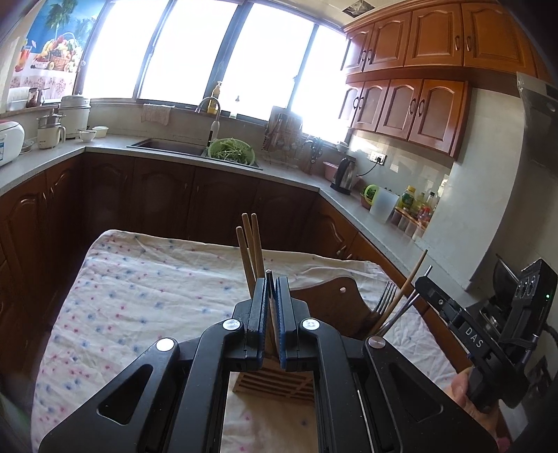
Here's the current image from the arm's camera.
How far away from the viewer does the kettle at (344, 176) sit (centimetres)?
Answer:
132.3 centimetres, roughly.
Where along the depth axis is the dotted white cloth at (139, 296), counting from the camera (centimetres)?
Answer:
I'd say 31.0 centimetres.
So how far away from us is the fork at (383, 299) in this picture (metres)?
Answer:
Roughly 0.224 metres.
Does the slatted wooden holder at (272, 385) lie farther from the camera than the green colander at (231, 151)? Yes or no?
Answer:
No.
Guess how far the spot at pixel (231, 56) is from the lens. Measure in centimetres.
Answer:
Somewhere near 136.7 centimetres.
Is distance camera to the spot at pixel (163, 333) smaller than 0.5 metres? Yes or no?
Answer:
Yes.
